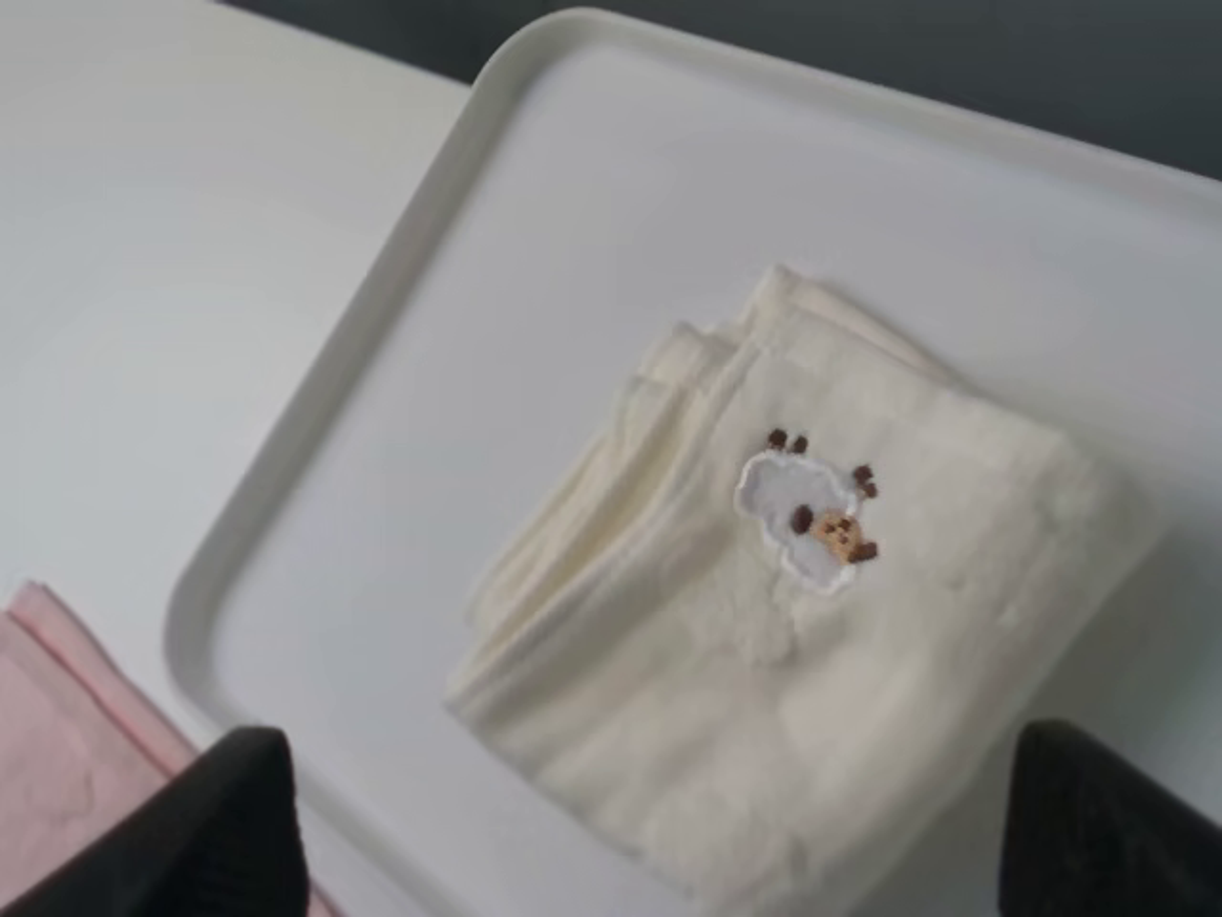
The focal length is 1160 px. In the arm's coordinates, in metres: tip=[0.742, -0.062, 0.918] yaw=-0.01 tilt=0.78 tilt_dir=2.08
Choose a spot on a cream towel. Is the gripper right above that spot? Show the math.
Cream towel: at (821, 652)
Going straight down, the gripper lands at: (913, 763)
Error right in the picture ≈ -0.019 m
Error up in the picture ≈ 0.025 m
Picture right, in the arm's axes = (cos(yaw), sin(yaw)) = (cos(-0.01), sin(-0.01)) = (1.000, -0.010)
Picture up, in the arm's axes = (-sin(yaw), cos(yaw)) = (0.010, 1.000)
Move = error right * picture right + error up * picture up = -0.019 * (1.000, -0.010) + 0.025 * (0.010, 1.000) = (-0.019, 0.025) m
New position = tip + move = (0.742, -0.062) + (-0.019, 0.025) = (0.723, -0.037) m
Distance to move = sqrt((-0.019)^2 + 0.025^2) = 0.031 m
Lined up (within 0.02 m)? 0.031 >= 0.02, so no
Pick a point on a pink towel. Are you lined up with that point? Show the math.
Pink towel: at (48, 747)
Going straight down, the gripper lands at: (913, 763)
Error right in the picture ≈ -0.294 m
Error up in the picture ≈ 0.009 m
Picture right, in the arm's axes = (cos(yaw), sin(yaw)) = (cos(-0.01), sin(-0.01)) = (1.000, -0.010)
Picture up, in the arm's axes = (-sin(yaw), cos(yaw)) = (0.010, 1.000)
Move = error right * picture right + error up * picture up = -0.294 * (1.000, -0.010) + 0.009 * (0.010, 1.000) = (-0.294, 0.012) m
New position = tip + move = (0.742, -0.062) + (-0.294, 0.012) = (0.448, -0.050) m
Distance to move = sqrt((-0.294)^2 + 0.012^2) = 0.294 m
Lined up (within 0.02 m)? 0.294 >= 0.02, so no
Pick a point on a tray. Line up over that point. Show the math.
Tray: at (575, 172)
Going straight down, the gripper lands at: (913, 763)
Error right in the picture ≈ -0.103 m
Error up in the picture ≈ 0.189 m
Picture right, in the arm's axes = (cos(yaw), sin(yaw)) = (cos(-0.01), sin(-0.01)) = (1.000, -0.010)
Picture up, in the arm's axes = (-sin(yaw), cos(yaw)) = (0.010, 1.000)
Move = error right * picture right + error up * picture up = -0.103 * (1.000, -0.010) + 0.189 * (0.010, 1.000) = (-0.101, 0.190) m
New position = tip + move = (0.742, -0.062) + (-0.101, 0.190) = (0.641, 0.128) m
Distance to move = sqrt((-0.101)^2 + 0.190^2) = 0.215 m
Lined up before the move (within 0.02 m)? 0.215 >= 0.02, so no
